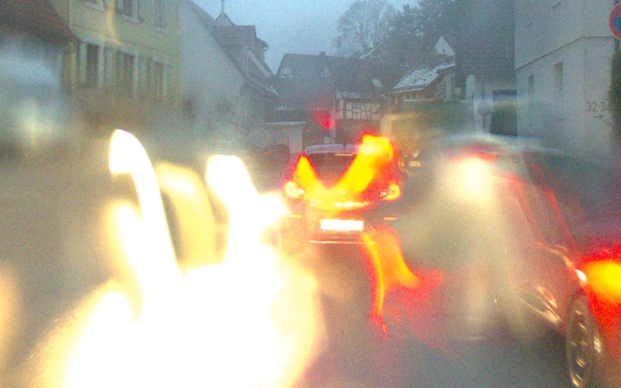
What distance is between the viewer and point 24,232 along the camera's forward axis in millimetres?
15796

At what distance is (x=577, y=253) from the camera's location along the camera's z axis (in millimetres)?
6049

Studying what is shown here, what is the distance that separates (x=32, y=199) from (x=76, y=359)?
31.7ft

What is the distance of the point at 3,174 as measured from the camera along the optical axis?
15925mm

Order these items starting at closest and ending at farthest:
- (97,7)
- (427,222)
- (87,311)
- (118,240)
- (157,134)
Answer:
1. (87,311)
2. (427,222)
3. (118,240)
4. (97,7)
5. (157,134)

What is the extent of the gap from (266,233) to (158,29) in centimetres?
2583

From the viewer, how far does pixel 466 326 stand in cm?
799

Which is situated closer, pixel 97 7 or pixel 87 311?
pixel 87 311

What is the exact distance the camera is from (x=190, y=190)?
1313 cm

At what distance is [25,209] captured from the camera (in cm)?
1597

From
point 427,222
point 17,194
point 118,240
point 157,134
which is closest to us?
point 427,222

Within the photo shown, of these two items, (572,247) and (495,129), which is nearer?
(572,247)

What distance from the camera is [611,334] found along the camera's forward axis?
5.45 metres

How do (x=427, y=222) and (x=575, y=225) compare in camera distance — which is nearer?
(x=575, y=225)

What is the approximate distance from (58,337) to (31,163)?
363 inches

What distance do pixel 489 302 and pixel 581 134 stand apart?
12297 mm

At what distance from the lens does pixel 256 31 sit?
5817 cm

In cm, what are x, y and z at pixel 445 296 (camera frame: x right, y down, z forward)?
(139, 100, 971)

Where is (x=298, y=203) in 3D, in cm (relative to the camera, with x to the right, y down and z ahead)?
(-15, 11, 1172)

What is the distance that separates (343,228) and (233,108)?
4491 cm

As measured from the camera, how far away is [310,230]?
11.7m

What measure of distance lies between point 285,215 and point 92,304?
3.29m

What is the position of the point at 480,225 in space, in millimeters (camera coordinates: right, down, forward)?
(1953, 348, 10833)
